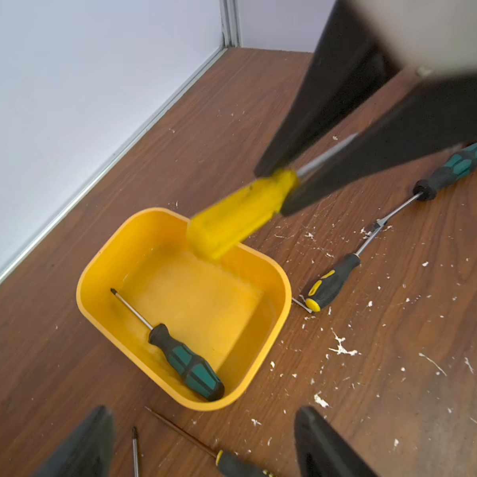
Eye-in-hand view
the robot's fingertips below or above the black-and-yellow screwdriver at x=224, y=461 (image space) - above
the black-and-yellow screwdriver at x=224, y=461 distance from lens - 0.253 meters
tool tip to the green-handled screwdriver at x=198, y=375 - 0.198 meters
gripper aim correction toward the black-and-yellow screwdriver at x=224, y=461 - right 0.024 meters, down 0.188 meters
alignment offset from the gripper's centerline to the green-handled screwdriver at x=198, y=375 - left 0.002 meters, down 0.143 meters
